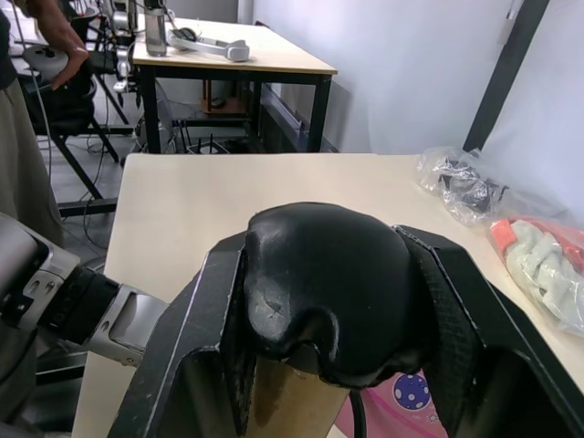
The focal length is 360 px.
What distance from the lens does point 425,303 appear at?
7.0 cm

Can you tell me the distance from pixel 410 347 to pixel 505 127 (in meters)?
1.020

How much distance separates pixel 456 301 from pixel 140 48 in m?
1.668

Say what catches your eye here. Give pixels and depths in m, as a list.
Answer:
- black handle (333, 292): 0.065 m

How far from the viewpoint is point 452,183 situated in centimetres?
74.9

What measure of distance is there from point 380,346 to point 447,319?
0.014 metres

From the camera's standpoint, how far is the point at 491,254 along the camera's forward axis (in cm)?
61.8

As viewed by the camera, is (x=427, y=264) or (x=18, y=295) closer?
(x=427, y=264)

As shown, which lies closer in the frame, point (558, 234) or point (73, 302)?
point (73, 302)

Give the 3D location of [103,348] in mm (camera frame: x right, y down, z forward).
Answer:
(-156, 109, 297)

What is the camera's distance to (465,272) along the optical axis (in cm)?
6.7

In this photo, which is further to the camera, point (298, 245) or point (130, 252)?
point (130, 252)

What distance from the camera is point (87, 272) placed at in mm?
306

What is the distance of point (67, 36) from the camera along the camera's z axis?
2.154ft

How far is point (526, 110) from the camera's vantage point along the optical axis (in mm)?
844

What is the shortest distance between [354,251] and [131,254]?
1.681 ft

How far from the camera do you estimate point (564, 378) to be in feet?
0.183

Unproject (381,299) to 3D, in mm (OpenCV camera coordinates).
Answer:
(17, 15, 66)
